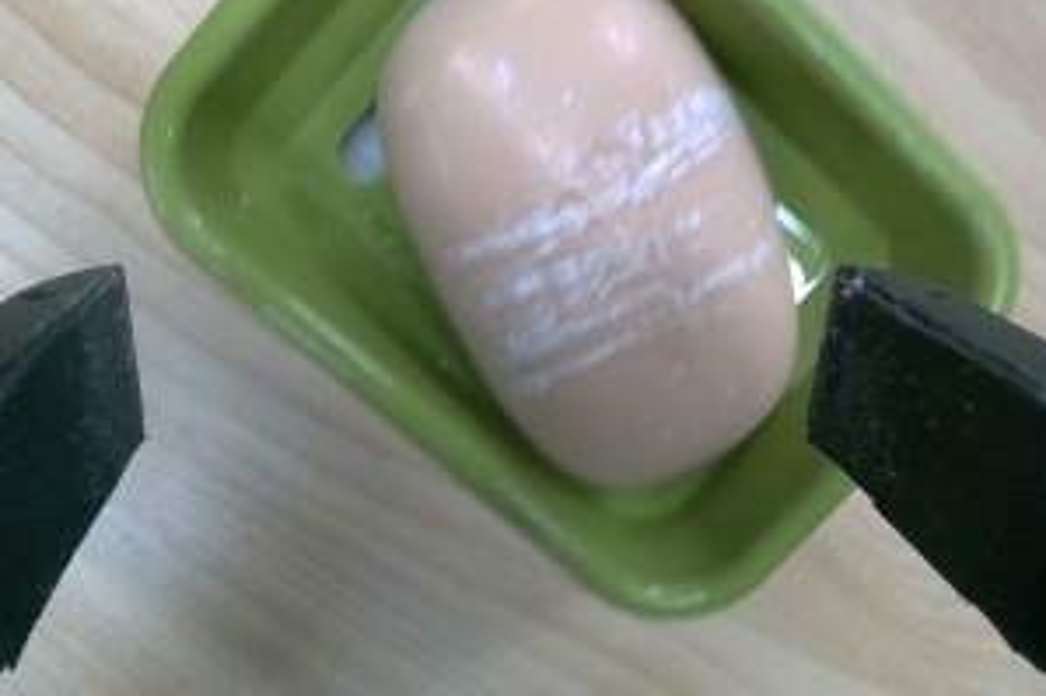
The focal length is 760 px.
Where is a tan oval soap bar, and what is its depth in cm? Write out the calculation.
Location: (585, 197)
Edges: (439, 292), (746, 139)
Size in the image = √((746 - 439)² + (292 - 139)²) = 343 px
Physical size ≈ 5.3 cm
Distance = focal length · physical size / size in the image = 760 · 5.3 / 343 = 11.7 cm
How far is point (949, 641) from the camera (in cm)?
16.7
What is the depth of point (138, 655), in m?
0.165
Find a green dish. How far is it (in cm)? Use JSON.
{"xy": [288, 229], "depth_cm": 13.4}
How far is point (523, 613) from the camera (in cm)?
16.4
